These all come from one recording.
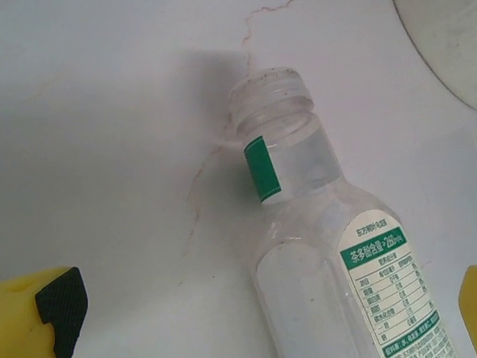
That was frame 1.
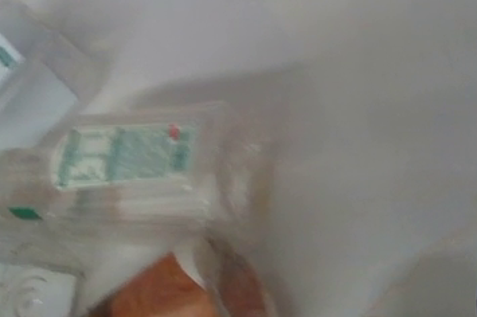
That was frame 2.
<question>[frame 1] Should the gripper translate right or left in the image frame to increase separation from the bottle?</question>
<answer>left</answer>
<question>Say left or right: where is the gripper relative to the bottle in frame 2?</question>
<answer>right</answer>
